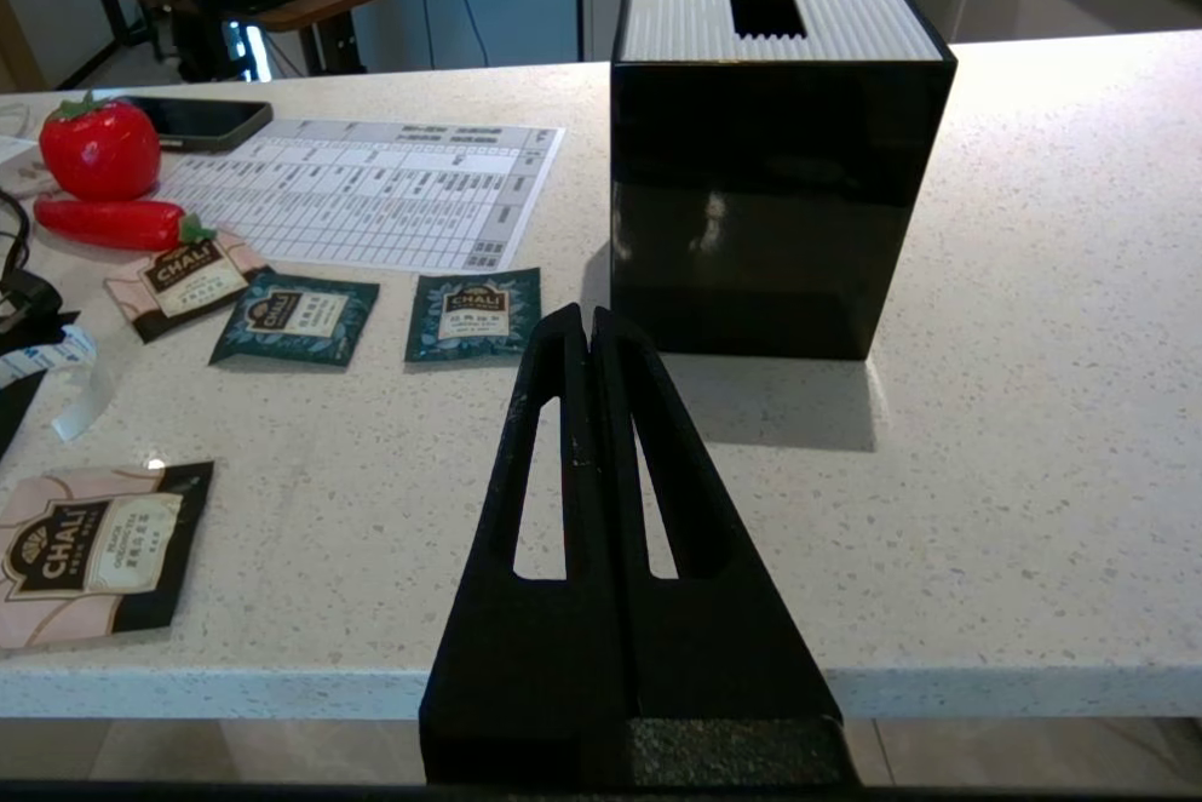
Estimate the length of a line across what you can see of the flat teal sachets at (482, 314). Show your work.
Actual size ≈ 7.2 cm
Opposite edges: (411, 320), (539, 311)
Apparent size = √((539 - 411)² + (320 - 311)²) = 128 px
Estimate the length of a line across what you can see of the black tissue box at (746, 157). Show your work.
Actual size ≈ 13.1 cm
Opposite edges: (610, 151), (925, 167)
Apparent size = √((925 - 610)² + (167 - 151)²) = 315 px
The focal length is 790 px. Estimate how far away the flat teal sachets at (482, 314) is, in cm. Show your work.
Distance from the camera = focal length · actual size / apparent size = 790 · 7.2 / 128 = 44.4 cm
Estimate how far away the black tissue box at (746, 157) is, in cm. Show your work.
Distance from the camera = focal length · actual size / apparent size = 790 · 13.1 / 315 = 32.9 cm
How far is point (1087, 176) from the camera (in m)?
0.493
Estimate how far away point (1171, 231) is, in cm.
44.6
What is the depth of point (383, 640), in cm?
30.0
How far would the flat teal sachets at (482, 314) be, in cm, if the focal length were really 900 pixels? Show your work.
Distance from the camera = focal length · actual size / apparent size = 900 · 7.2 / 128 = 50.6 cm
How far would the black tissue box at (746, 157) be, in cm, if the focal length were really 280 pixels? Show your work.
Distance from the camera = focal length · actual size / apparent size = 280 · 13.1 / 315 = 11.6 cm
